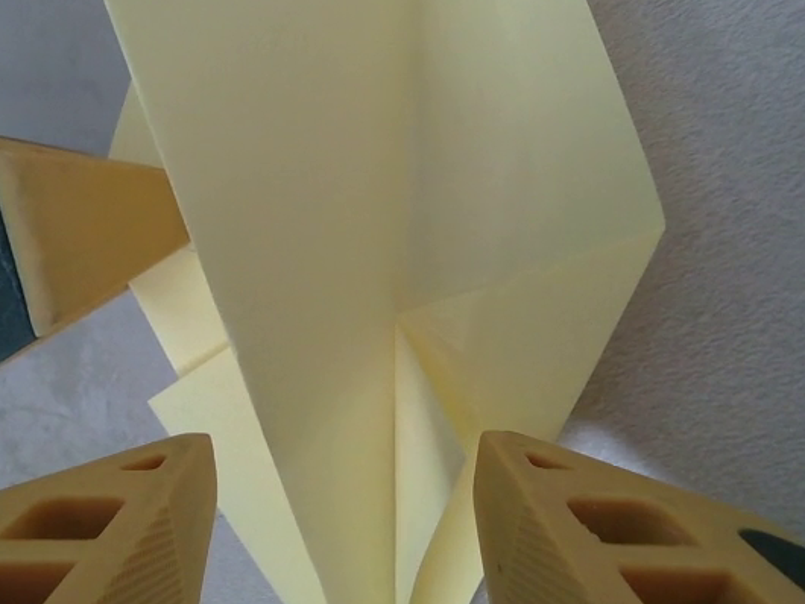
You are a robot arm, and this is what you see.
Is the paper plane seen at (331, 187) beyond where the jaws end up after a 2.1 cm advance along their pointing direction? Yes
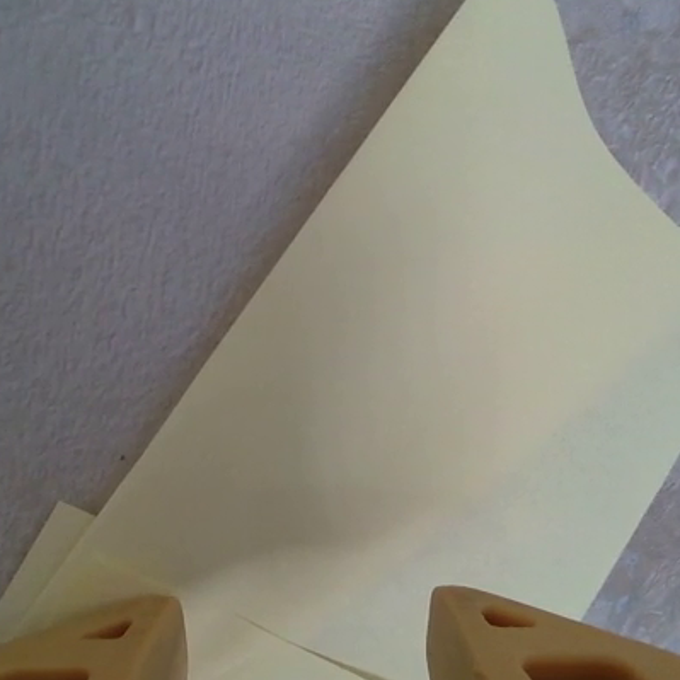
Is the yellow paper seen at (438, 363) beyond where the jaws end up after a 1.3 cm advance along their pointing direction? Yes
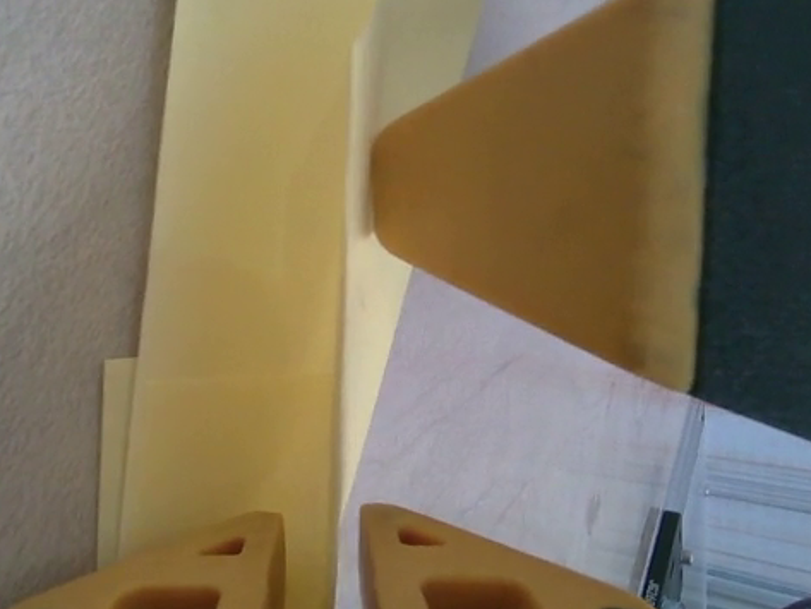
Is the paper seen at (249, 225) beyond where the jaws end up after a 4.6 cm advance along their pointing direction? No
